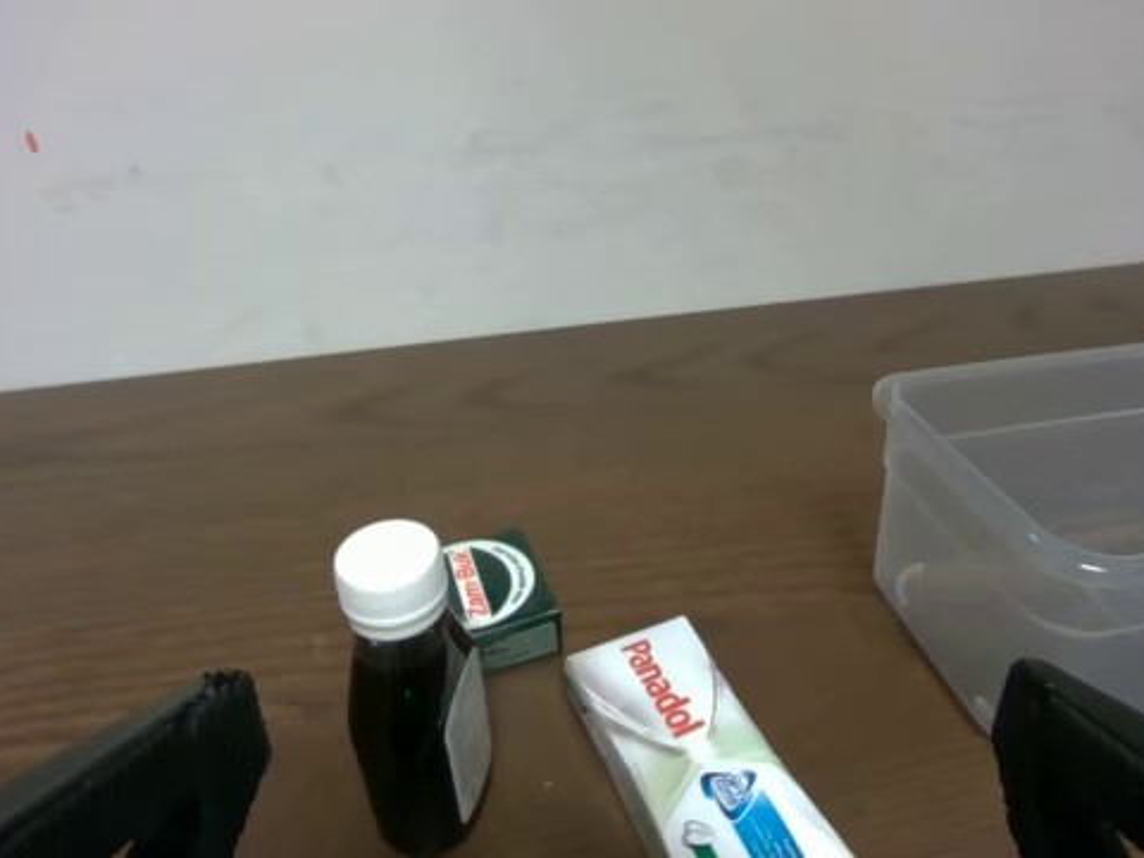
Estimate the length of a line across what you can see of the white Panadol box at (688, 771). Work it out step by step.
Physical size ≈ 4.8 cm
Endpoints: (632, 811), (755, 725)
Size in pixels = √((755 − 632)² + (811 − 725)²) = 150 px
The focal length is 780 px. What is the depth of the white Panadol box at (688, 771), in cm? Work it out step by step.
Distance from the camera = focal length × physical size / size in pixels = 780 × 4.8 / 150 = 25.0 cm
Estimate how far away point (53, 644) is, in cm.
33.6
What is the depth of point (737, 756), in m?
0.245
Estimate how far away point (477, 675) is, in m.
0.253
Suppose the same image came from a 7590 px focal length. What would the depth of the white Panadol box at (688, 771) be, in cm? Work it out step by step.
Distance from the camera = focal length × physical size / size in pixels = 7590 × 4.8 / 150 = 242.9 cm
